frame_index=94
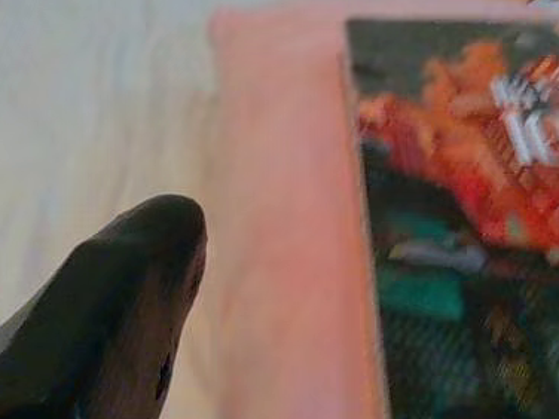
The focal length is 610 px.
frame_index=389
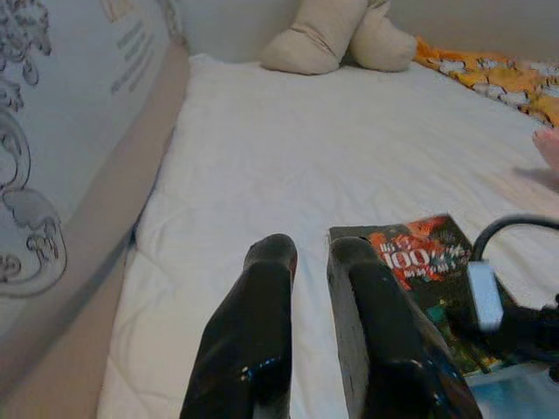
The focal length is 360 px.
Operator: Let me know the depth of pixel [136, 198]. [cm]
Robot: 44.7 centimeters
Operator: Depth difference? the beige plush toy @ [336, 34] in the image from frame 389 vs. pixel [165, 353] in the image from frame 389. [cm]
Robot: 74.7 centimeters
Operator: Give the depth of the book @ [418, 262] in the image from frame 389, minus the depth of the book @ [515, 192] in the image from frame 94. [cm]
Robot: 17.7 centimeters
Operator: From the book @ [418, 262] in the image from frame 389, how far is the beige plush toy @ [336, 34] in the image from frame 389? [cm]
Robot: 88.3 centimeters
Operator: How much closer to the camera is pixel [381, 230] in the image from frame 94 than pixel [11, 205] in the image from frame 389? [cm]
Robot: 5.2 centimeters
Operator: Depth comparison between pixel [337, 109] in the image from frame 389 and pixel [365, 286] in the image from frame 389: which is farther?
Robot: Pixel [337, 109] in the image from frame 389
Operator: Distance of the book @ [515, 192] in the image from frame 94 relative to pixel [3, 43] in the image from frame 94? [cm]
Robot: 40.7 centimeters
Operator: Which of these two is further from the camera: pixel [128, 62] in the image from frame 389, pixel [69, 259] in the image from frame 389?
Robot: Pixel [128, 62] in the image from frame 389
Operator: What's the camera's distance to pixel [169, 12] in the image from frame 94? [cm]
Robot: 51.8 centimeters
